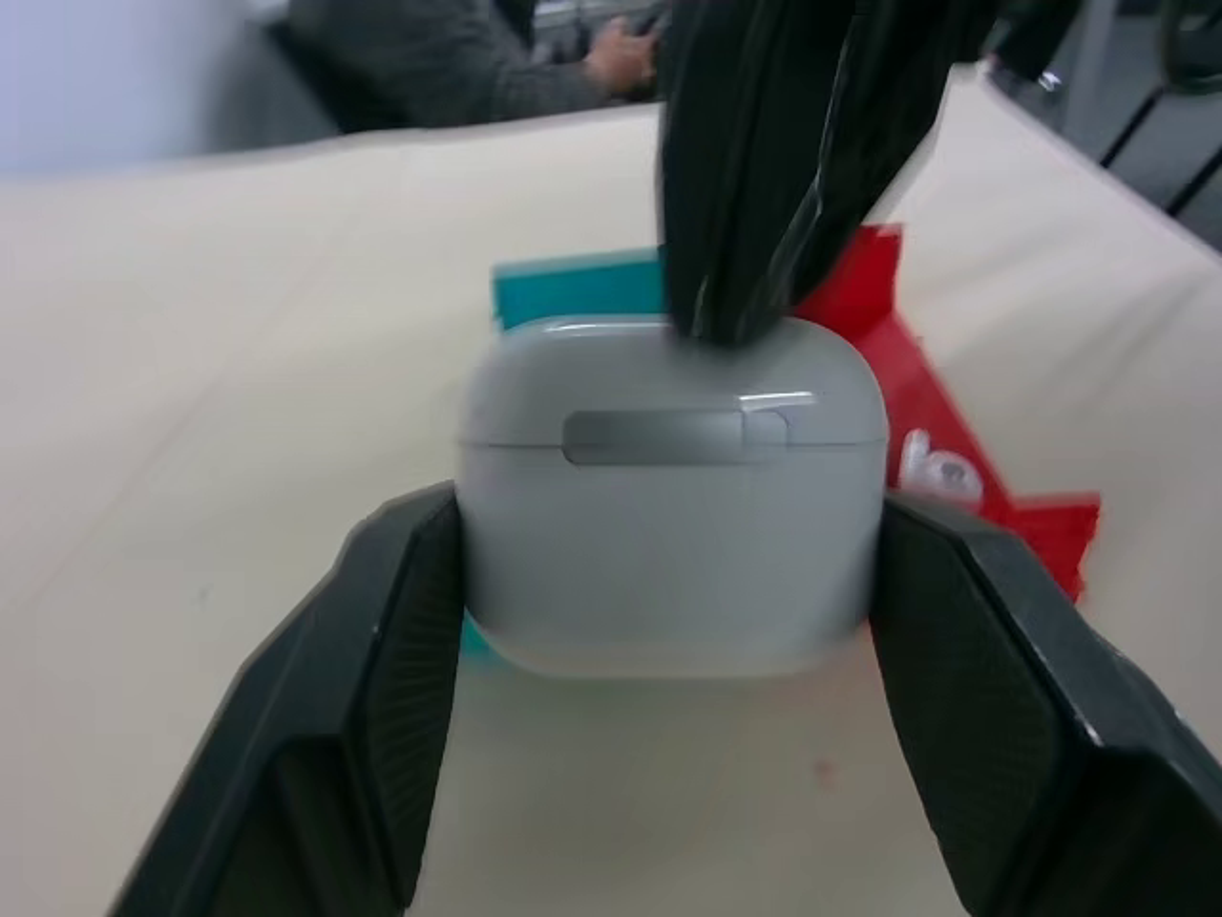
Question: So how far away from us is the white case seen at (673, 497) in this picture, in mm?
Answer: 86 millimetres

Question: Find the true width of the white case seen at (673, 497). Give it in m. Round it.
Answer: 0.05 metres

